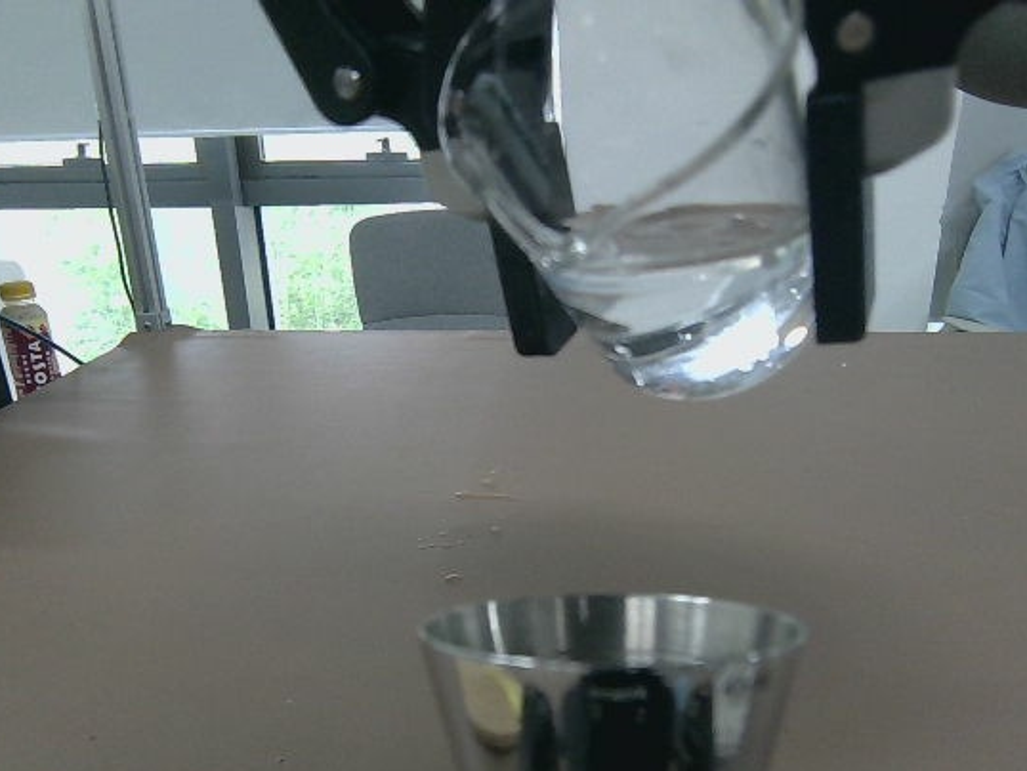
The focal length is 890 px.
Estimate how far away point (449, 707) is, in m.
0.103
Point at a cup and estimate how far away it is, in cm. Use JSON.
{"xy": [611, 720], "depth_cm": 9.0}
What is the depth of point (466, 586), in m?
0.541
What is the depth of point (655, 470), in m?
0.703
